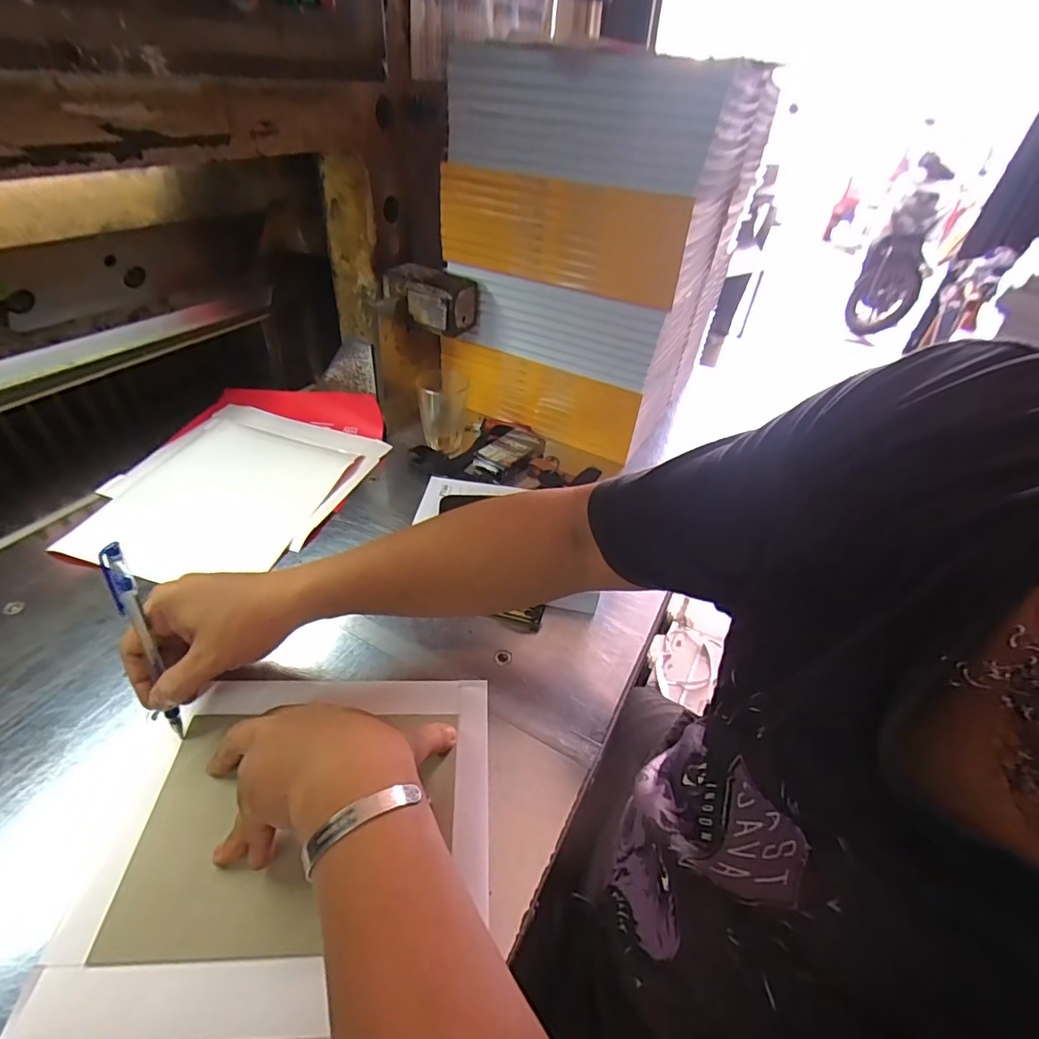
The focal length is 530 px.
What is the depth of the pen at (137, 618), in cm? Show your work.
Opposite edges: (104, 546), (184, 733)
Physical span across the line of sight ~ 14.2 cm
Span in pixels = sqrt((184 - 104)**2 + (733 - 546)**2) = 203 px
Depth = focal length * physical span / span in pixels = 530 * 14.2 / 203 = 37.1 cm
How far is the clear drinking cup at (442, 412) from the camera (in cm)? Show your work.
Opposite edges: (443, 371), (443, 453)
Physical span across the line of sight ~ 11.1 cm
Span in pixels = 453 - 371 = 82 px
Depth = focal length * physical span / span in pixels = 530 * 11.1 / 82 = 71.7 cm
